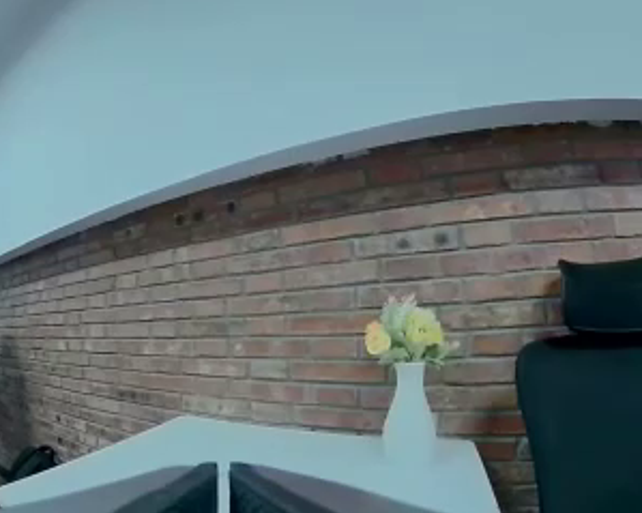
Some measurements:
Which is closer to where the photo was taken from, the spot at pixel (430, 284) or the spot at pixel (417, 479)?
spot at pixel (417, 479)
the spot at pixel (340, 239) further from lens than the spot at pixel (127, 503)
yes
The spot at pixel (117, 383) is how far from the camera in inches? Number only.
38.5
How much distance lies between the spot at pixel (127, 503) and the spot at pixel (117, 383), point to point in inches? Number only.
48.0
